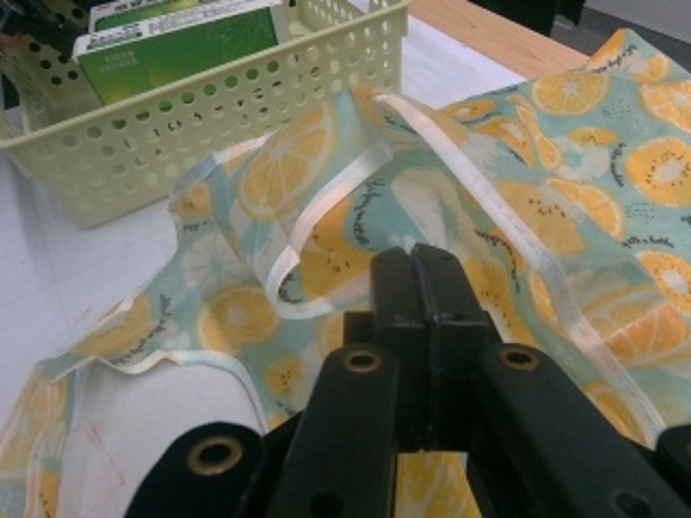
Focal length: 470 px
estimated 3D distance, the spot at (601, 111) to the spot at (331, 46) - 19.2 centimetres
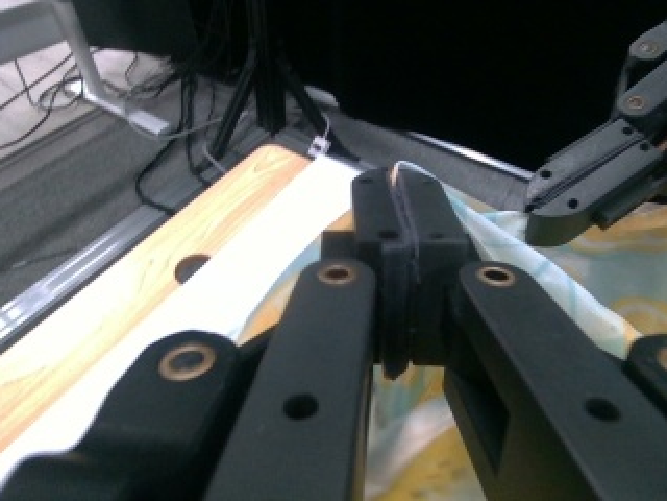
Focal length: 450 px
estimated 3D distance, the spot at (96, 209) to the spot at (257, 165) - 92.8 centimetres
